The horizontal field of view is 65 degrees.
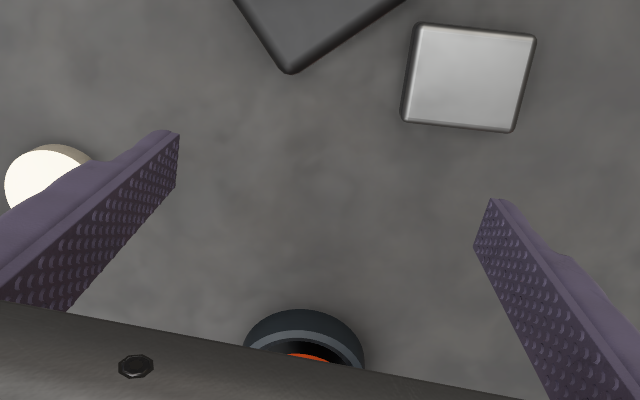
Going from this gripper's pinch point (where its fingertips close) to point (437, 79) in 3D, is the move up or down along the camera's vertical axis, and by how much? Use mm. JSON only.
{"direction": "up", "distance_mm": 57}

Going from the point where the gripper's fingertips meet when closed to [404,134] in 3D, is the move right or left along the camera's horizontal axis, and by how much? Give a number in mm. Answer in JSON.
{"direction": "right", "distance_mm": 42}

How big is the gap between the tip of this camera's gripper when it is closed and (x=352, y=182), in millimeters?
81

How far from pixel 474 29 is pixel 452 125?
4.7 cm

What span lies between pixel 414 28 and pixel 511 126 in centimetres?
7.0

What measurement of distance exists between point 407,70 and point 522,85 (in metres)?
0.06

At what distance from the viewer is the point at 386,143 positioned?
278 millimetres

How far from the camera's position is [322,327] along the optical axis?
30.9 cm

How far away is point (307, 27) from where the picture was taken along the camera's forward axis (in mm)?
239

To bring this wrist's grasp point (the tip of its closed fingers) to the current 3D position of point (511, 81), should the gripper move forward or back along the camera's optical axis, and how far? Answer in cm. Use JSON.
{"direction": "forward", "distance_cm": 3.9}

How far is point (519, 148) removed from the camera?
0.905ft

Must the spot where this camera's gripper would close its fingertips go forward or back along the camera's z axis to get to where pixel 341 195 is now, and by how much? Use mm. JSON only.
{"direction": "forward", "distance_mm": 83}

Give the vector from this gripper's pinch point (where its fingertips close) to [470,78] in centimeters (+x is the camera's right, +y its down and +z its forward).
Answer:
(7.0, -5.7, 3.9)

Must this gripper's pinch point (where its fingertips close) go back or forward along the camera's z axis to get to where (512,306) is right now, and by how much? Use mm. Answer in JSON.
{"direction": "back", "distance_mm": 42}

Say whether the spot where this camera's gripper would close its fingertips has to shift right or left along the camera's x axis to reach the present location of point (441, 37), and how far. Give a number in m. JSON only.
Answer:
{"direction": "right", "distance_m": 0.054}

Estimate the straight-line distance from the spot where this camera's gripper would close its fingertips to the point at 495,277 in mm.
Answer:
72

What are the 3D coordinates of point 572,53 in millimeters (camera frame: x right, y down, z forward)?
(129, -75, 256)

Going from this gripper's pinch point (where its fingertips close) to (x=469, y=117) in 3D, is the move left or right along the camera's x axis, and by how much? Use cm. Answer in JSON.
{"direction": "right", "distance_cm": 7.2}

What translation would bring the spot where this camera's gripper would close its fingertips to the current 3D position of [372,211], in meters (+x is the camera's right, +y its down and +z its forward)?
(0.026, 0.010, 0.086)

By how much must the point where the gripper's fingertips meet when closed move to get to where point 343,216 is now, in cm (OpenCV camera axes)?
(0.9, 1.3, 8.8)
